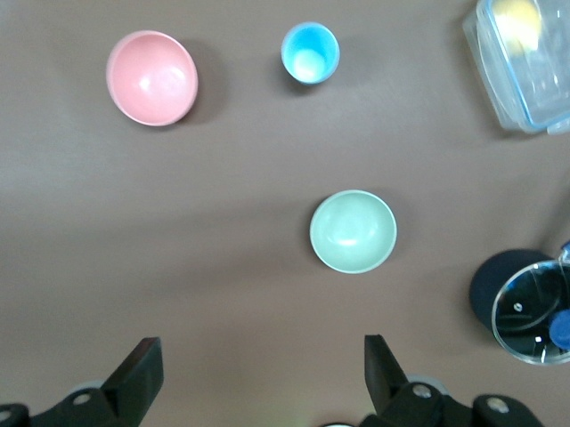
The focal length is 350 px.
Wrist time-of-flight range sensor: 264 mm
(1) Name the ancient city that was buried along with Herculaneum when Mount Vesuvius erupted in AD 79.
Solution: Pompeii
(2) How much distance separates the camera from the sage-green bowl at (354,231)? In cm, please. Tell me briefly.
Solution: 59.4 cm.
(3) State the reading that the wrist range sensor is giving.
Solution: 264 mm
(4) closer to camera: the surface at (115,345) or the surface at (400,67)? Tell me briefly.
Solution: Going with the surface at (400,67).
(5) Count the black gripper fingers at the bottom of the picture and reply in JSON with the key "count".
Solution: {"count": 2}
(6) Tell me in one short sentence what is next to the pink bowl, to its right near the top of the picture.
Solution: A small blue cup is to the right of the pink bowl.
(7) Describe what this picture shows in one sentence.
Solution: A gripper is above a grey-brown surface holding a pink bowl, a blue cup, a mint-green bowl, a clear container with something yellow in it and a dark round vessel with a clear top.
